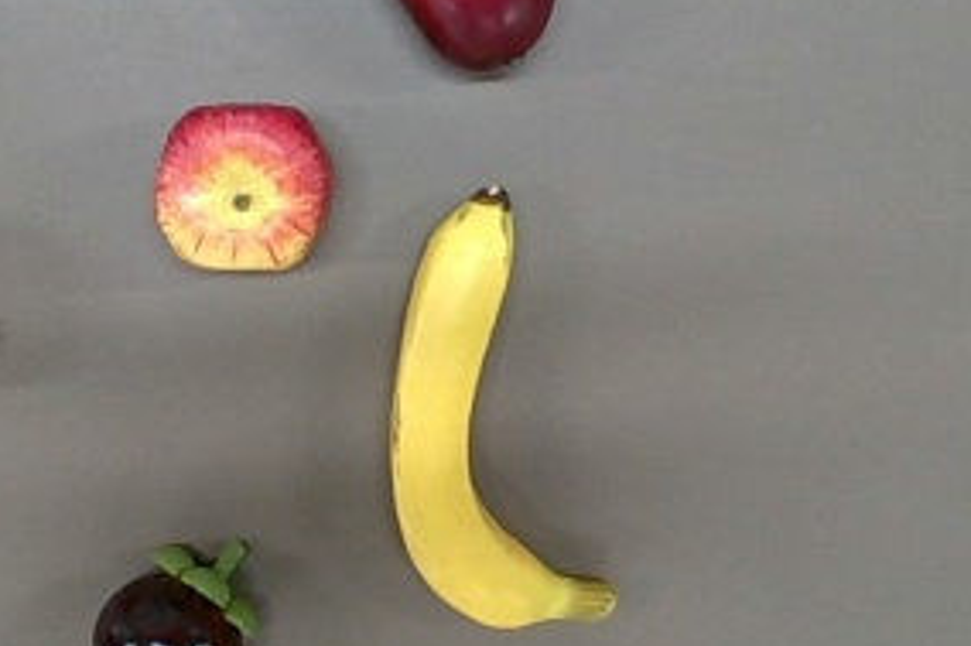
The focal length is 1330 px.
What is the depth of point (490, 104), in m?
0.54
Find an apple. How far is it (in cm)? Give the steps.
Location: (244, 172)
Opposite edges: (155, 186), (329, 186)
Span in the image = 329 − 155 = 174 px
True span ≈ 6.3 cm
Distance = focal length × true span / span in the image = 1330 × 6.3 / 174 = 48.2 cm
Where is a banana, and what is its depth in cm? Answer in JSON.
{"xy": [470, 562], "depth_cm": 53.9}
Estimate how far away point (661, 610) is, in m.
0.58
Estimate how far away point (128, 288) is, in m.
0.55
